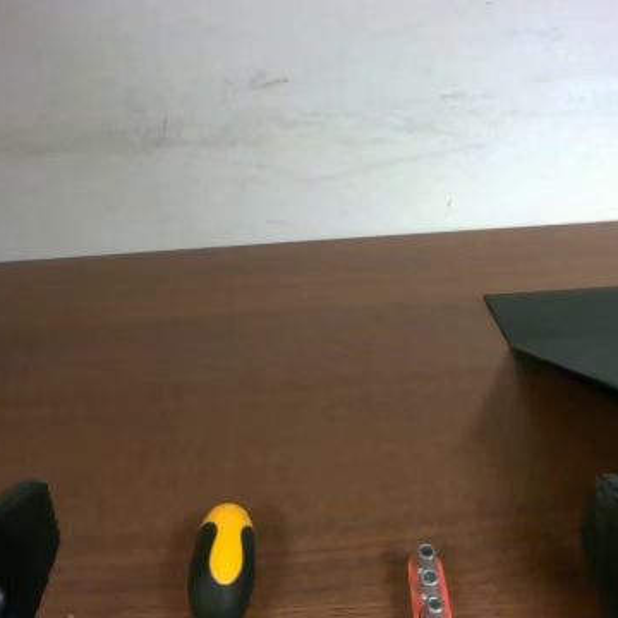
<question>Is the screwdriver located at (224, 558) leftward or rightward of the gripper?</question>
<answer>left</answer>
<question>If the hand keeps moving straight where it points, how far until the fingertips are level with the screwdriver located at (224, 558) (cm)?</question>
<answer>10.2</answer>
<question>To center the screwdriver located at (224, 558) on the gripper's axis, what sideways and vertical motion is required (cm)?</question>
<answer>4.3 left, 13.5 down</answer>
